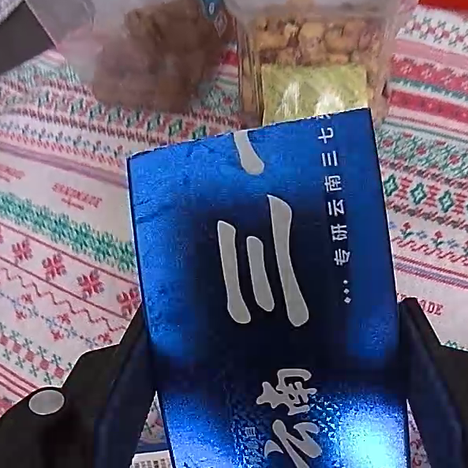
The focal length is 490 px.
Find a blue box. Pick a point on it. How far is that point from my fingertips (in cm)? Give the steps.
Where the fingertips would meet: pixel (289, 323), depth: about 12.9 cm
Blue box: pixel (259, 231), depth: about 10.1 cm
Ahead = object depth - fingertip depth = 10.1 - 12.9 = -2.8 cm
Right of the fingertips: about -0.6 cm
Down from the fingertips: about -2.8 cm
Straight-line distance = sqrt(ahead^2 + right^2 + down^2) = sqrt((-2.8)^2 + (-0.6)^2 + (-2.8)^2) = 4.0 cm
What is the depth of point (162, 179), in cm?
10.4
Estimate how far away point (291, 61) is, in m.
0.249
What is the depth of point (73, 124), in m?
0.330
